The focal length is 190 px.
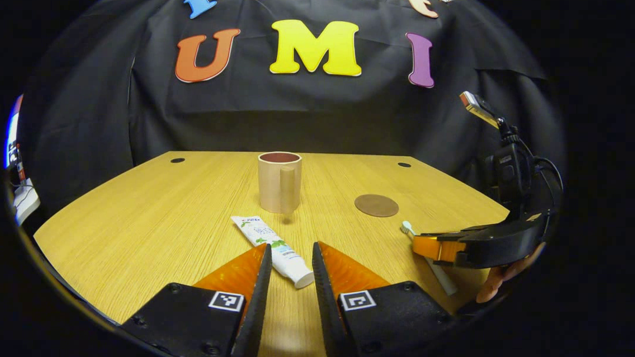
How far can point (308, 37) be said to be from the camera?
0.524 meters

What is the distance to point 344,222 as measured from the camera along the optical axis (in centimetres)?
29.2

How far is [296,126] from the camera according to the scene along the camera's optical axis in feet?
2.138

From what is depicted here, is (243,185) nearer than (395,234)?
No

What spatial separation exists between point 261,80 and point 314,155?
37.2 cm

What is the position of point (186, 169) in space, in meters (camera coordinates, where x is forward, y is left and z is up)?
(0.445, 0.373, 0.026)

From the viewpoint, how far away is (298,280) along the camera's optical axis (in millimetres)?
158

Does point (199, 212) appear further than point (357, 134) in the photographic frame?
No

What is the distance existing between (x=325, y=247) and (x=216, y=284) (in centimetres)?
8.3

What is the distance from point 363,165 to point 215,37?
0.814 m

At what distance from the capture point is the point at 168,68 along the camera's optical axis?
1.527ft

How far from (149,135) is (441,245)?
0.975m

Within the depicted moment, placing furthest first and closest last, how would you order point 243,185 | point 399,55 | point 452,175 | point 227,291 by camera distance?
point 452,175 → point 399,55 → point 243,185 → point 227,291

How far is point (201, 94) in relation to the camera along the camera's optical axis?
1.811ft

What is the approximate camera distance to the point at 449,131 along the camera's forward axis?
669mm

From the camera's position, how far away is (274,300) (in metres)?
0.147

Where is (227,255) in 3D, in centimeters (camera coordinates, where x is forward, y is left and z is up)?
(19.6, 10.8, -11.1)

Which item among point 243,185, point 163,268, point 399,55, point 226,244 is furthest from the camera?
point 399,55

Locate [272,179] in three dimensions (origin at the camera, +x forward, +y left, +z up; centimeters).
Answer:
(27.9, 6.8, -0.3)

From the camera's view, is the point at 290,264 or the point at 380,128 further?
the point at 380,128

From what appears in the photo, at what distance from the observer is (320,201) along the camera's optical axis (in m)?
0.352

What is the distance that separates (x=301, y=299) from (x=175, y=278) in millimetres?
143

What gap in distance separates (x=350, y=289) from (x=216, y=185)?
0.385 meters
